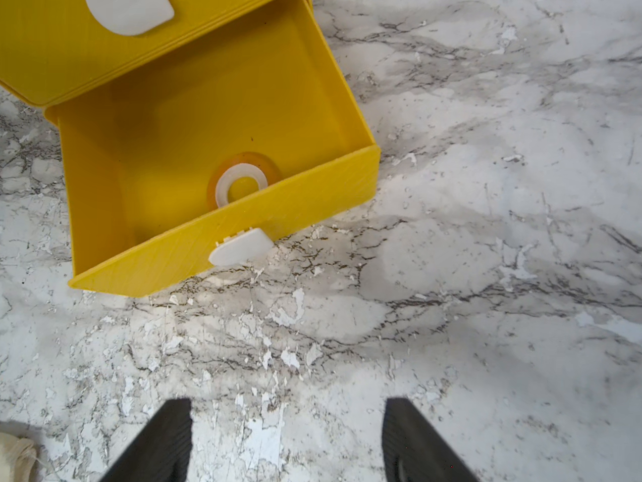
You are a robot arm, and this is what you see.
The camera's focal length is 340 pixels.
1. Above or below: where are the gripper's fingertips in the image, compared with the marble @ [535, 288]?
Below
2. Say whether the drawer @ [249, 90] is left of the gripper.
Yep
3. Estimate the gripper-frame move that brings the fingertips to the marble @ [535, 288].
Right: 144 mm, down: 26 mm and forward: 95 mm
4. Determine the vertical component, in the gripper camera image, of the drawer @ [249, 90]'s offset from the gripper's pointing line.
Up: 59 mm
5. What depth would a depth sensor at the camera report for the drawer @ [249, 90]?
269 mm
